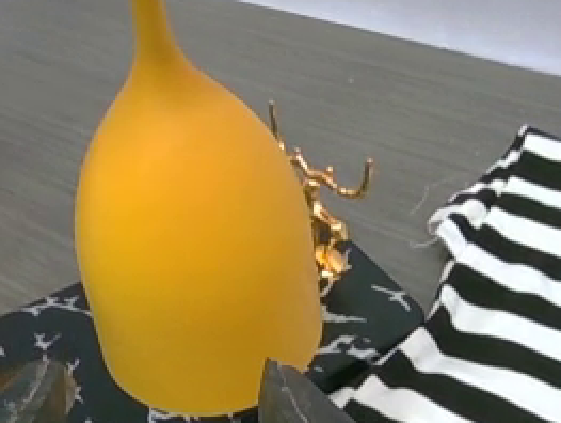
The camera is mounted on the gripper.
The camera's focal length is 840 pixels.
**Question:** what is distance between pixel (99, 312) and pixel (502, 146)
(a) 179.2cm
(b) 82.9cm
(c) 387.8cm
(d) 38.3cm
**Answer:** d

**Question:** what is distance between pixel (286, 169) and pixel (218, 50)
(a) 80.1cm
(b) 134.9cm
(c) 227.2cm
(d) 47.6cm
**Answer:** d

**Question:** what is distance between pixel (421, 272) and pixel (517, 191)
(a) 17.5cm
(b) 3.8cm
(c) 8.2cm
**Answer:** c

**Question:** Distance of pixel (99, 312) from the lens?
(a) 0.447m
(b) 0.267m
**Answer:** b

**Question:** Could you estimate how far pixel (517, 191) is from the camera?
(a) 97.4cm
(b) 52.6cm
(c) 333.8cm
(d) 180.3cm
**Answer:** b

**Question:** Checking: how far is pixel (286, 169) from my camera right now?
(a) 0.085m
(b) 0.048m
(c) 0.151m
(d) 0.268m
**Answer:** d

